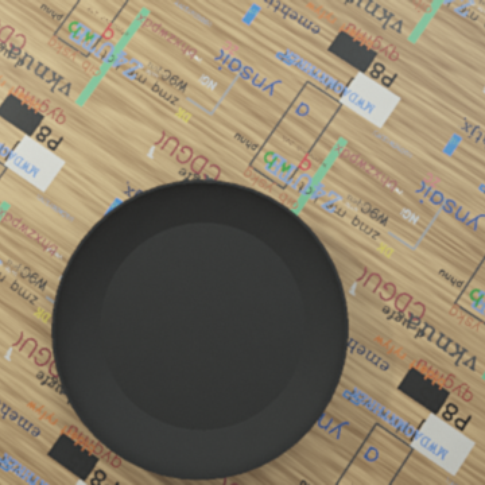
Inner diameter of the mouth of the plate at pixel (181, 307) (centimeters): 20
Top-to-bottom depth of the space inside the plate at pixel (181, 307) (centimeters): 2
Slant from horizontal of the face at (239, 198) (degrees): 38
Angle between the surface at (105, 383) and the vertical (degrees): 63
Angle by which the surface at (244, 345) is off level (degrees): 0
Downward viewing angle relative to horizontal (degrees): 85
